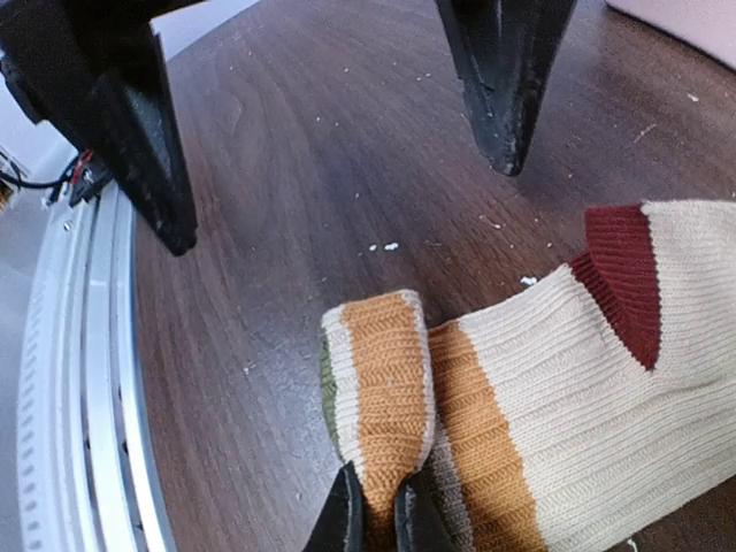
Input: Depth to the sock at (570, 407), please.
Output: 3.5in.
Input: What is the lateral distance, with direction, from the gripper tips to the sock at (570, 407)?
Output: Right: 2.0in.
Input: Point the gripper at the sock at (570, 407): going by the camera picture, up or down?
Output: Up.
